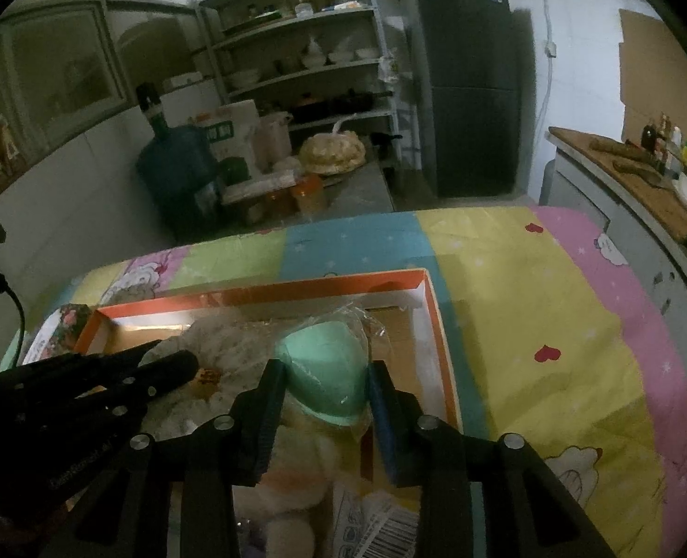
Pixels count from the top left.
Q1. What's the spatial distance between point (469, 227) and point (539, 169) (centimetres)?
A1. 185.6

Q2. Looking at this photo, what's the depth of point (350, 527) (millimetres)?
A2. 78

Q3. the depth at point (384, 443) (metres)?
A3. 0.075

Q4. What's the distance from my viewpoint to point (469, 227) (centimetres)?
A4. 24.7

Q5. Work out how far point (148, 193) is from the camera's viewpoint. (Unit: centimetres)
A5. 81.5

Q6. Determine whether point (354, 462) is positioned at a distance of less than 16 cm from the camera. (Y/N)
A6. Y.

